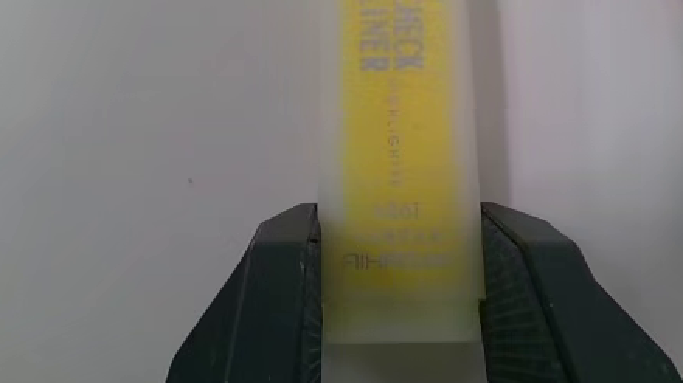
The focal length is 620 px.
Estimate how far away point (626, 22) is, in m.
0.111
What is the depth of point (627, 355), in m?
0.061
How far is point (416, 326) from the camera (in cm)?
8.3
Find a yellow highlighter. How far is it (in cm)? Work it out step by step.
Location: (399, 207)
Opposite edges: (322, 78), (471, 74)
Apparent size = sqrt((471 - 322)**2 + (78 - 74)**2) = 149 px
Physical size ~ 2.2 cm
Distance = focal length * physical size / apparent size = 620 * 2.2 / 149 = 9.2 cm
